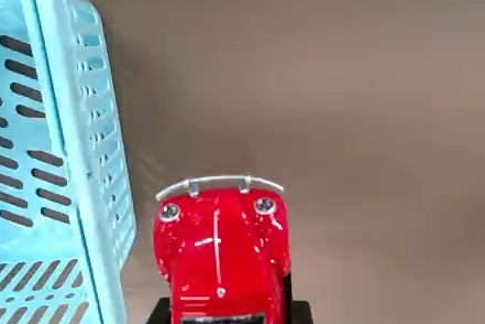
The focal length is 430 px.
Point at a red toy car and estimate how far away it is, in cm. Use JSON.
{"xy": [220, 228], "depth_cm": 13.6}
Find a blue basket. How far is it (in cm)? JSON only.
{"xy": [20, 225], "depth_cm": 46.3}
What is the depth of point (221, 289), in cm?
12.7
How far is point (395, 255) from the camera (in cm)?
47.6
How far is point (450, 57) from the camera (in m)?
0.411
